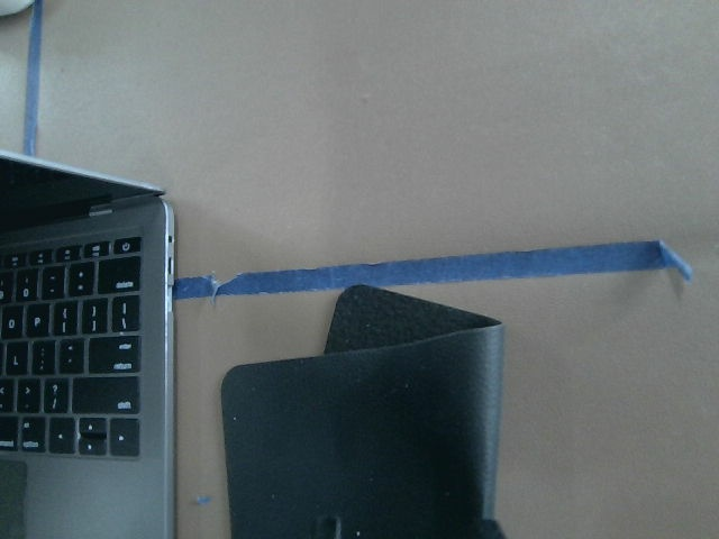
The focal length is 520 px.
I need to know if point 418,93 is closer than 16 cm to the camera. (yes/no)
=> no
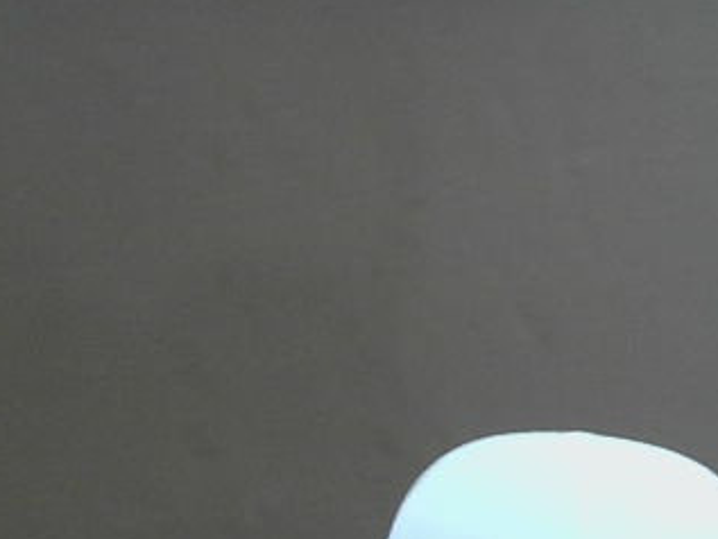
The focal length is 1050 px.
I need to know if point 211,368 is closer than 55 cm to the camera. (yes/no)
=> yes
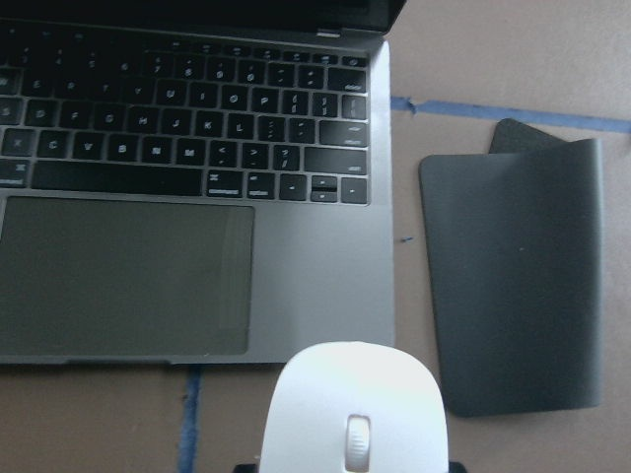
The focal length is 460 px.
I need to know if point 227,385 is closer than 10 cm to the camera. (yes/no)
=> no
